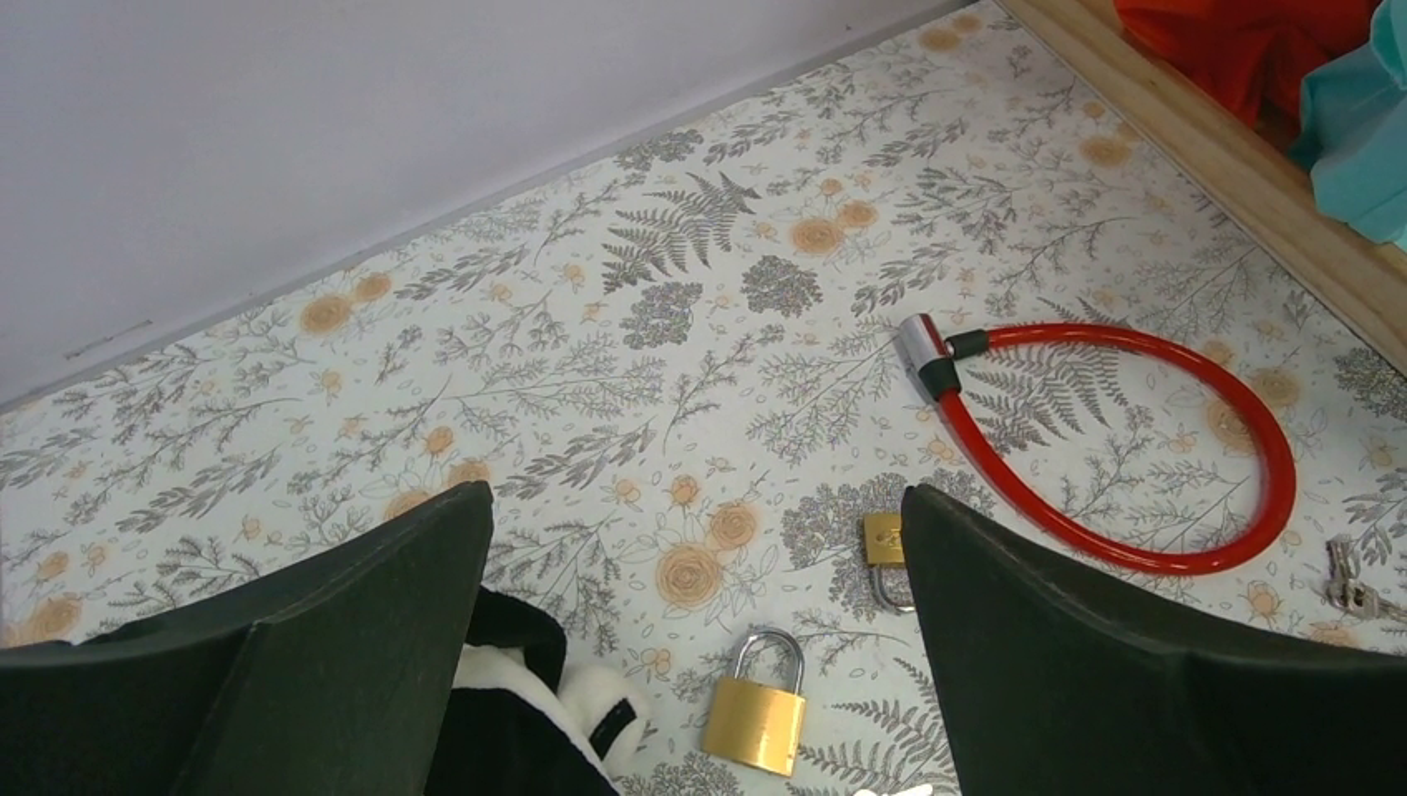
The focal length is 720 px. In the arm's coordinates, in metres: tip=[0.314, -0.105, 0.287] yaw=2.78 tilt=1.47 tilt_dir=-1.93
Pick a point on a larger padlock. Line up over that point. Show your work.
Larger padlock: pixel (754, 712)
Where the gripper would land: (739, 725)
Error right in the picture ≈ 0.007 m
Error up in the picture ≈ 0.006 m
Picture right, in the arm's axes = (cos(yaw), sin(yaw)) = (cos(2.78), sin(2.78)) = (-0.935, 0.354)
Picture up, in the arm's axes = (-sin(yaw), cos(yaw)) = (-0.354, -0.935)
Move = error right * picture right + error up * picture up = 0.007 * (-0.935, 0.354) + 0.006 * (-0.354, -0.935) = (-0.009, -0.003) m
Target = tip + move = (0.314, -0.105) + (-0.009, -0.003) = (0.305, -0.108) m
Distance to move = sqrt((-0.009)^2 + (-0.003)^2) = 0.009 m
Lined up before the move (within 0.02 m)? 0.009 < 0.02, so yes
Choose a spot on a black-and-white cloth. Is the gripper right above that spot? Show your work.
Black-and-white cloth: pixel (536, 698)
Where the gripper would land: (739, 725)
Error right in the picture ≈ -0.095 m
Error up in the picture ≈ 0.006 m
Picture right, in the arm's axes = (cos(yaw), sin(yaw)) = (cos(2.78), sin(2.78)) = (-0.935, 0.354)
Picture up, in the arm's axes = (-sin(yaw), cos(yaw)) = (-0.354, -0.935)
Move = error right * picture right + error up * picture up = -0.095 * (-0.935, 0.354) + 0.006 * (-0.354, -0.935) = (0.087, -0.039) m
Target = tip + move = (0.314, -0.105) + (0.087, -0.039) = (0.401, -0.144) m
Distance to move = sqrt(0.087^2 + (-0.039)^2) = 0.095 m
Lined up (within 0.02 m)? 0.095 >= 0.02, so no
